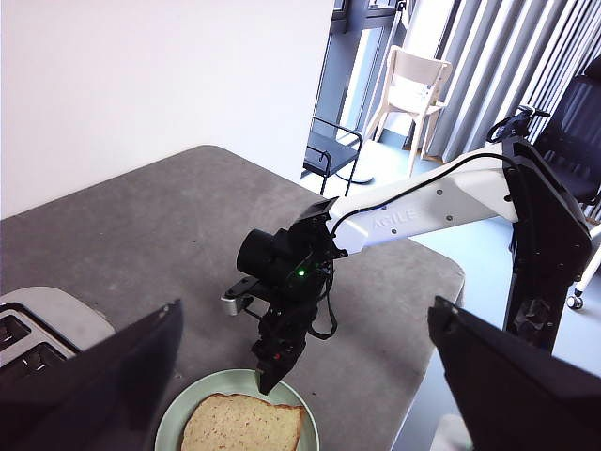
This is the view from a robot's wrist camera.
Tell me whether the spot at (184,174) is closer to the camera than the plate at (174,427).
Nope
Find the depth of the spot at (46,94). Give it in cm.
75.6
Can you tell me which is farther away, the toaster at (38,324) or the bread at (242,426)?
bread
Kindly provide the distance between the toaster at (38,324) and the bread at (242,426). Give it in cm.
27.2
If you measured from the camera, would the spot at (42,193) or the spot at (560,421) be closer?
spot at (560,421)
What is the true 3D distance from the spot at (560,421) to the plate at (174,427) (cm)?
55.3
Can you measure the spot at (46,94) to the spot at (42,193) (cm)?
20.0
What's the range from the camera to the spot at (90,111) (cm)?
84.9
